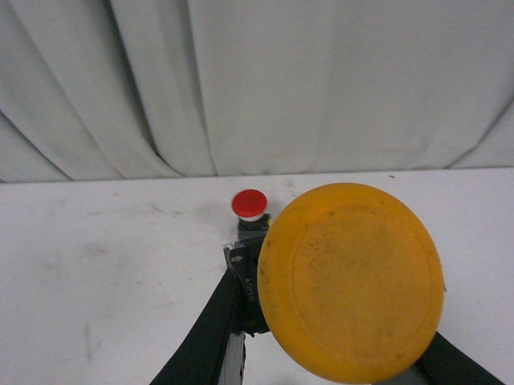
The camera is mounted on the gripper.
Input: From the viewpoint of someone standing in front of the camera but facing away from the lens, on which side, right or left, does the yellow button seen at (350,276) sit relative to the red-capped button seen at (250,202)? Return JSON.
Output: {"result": "right"}
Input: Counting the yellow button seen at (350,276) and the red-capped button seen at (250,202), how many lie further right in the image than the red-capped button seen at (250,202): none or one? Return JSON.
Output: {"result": "one"}
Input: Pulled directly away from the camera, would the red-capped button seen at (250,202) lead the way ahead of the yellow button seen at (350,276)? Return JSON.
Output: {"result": "yes"}
